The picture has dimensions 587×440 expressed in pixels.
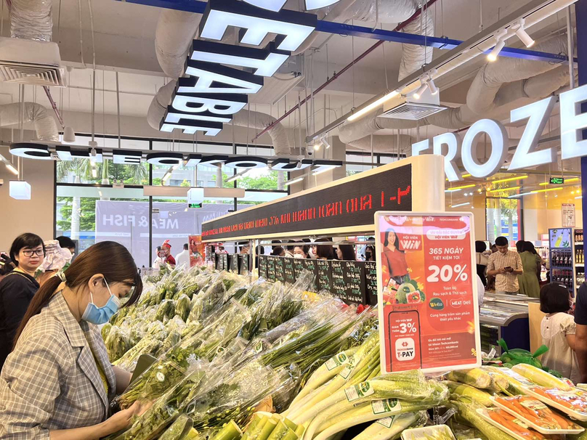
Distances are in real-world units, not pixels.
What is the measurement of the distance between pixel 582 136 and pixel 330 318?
435 cm

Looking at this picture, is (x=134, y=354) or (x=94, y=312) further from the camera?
(x=134, y=354)

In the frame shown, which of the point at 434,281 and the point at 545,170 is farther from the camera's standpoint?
the point at 545,170

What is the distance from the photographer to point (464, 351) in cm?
156

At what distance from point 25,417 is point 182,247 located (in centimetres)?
1301

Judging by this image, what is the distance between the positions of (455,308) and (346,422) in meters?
0.57

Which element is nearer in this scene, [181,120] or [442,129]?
[181,120]

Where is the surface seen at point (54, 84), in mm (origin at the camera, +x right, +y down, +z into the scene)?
(-2628, -1492, 5137)

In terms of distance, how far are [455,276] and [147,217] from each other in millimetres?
13345

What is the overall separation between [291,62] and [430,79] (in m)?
3.31

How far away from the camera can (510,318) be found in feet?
16.8

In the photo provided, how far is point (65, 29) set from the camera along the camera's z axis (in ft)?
24.2

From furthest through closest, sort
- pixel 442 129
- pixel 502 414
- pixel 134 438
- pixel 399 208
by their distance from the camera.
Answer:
pixel 442 129, pixel 399 208, pixel 134 438, pixel 502 414

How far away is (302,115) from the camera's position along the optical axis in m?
12.6

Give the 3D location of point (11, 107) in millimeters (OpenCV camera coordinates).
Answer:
(-5680, -2265, 9414)

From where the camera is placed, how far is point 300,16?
178 inches

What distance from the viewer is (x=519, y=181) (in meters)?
14.4

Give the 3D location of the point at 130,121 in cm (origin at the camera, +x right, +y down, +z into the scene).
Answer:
(-443, -268, 1268)

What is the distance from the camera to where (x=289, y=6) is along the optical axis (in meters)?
5.74

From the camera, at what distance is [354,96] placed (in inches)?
398

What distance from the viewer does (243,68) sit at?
7961 millimetres

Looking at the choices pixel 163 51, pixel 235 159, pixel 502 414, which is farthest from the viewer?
pixel 235 159

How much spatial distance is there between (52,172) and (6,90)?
9.62 feet
